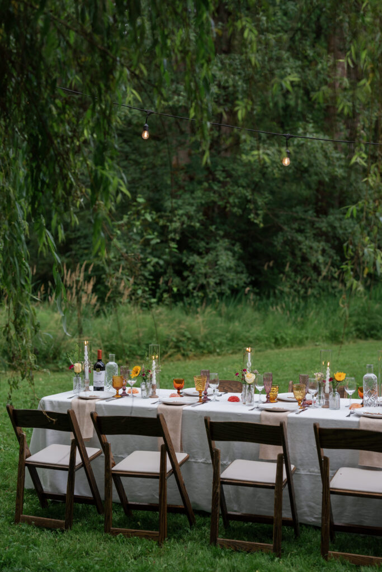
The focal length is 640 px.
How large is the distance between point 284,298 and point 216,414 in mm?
10897

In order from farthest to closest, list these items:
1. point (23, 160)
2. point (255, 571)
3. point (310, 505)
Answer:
point (310, 505), point (255, 571), point (23, 160)

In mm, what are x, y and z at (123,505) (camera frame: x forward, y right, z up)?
(4520, -475, -1557)

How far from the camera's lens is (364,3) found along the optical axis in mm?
2775

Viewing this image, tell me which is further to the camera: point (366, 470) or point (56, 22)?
point (366, 470)

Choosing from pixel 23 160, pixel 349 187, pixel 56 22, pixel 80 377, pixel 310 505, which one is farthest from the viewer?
pixel 349 187

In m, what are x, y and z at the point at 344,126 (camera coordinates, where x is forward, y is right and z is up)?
(15.84, 3.80, 3.96)

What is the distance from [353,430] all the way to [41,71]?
2.53 m

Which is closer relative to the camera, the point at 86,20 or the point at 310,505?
the point at 86,20

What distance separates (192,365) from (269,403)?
6277 millimetres

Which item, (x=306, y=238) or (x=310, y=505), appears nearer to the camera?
(x=310, y=505)

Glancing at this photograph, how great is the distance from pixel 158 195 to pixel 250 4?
13013 mm

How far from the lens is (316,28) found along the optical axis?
49.0ft

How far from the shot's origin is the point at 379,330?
1448 centimetres

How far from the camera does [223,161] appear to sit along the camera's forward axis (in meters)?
15.7

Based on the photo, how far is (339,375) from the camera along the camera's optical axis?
4.76 metres

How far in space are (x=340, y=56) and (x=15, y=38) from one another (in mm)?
15458

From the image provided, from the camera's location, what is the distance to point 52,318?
37.3ft

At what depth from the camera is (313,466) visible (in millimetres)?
4250

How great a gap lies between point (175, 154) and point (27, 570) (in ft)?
42.1

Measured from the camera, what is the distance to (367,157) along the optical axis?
310cm

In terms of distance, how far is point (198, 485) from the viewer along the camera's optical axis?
4.56 m

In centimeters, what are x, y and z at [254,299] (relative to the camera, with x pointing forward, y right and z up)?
(1612, 161, -35)
